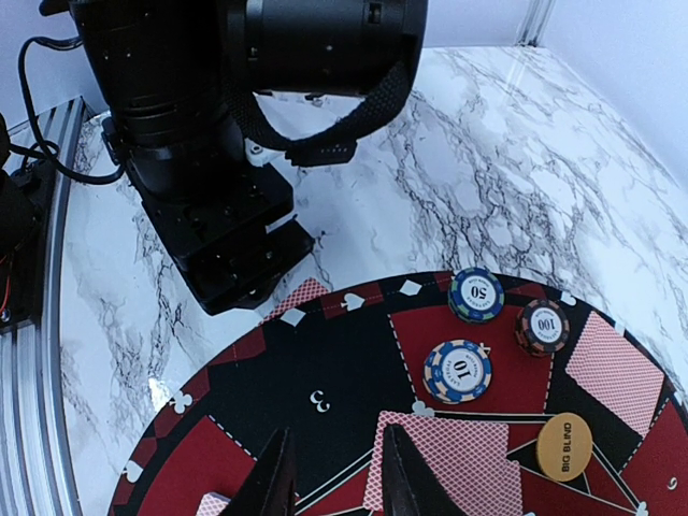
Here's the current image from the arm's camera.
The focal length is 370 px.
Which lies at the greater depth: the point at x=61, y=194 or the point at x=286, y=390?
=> The point at x=61, y=194
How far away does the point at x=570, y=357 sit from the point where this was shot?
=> Roughly 9.1 in
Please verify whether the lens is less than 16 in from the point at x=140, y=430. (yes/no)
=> Yes
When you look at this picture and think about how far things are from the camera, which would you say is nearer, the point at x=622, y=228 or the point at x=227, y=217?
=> The point at x=227, y=217
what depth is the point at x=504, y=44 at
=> Roughly 21.7 in
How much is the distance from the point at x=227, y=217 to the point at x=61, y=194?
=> Roughly 10.3 in
